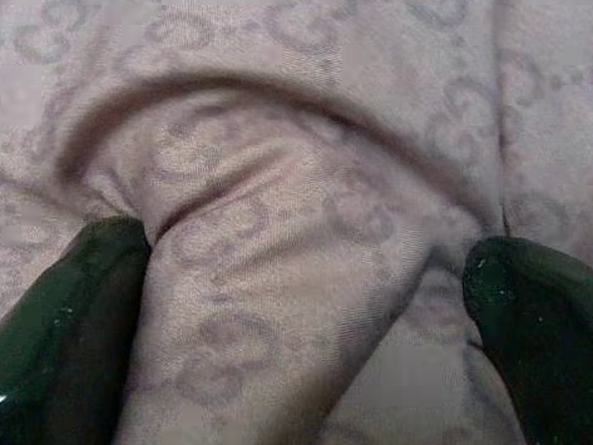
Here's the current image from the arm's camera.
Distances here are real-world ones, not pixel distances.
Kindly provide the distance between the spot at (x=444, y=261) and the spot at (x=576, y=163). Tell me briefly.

roughly 0.03 m

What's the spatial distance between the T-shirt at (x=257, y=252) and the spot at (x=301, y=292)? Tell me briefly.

0.01 m

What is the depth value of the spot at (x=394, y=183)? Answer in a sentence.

Its depth is about 0.09 m.

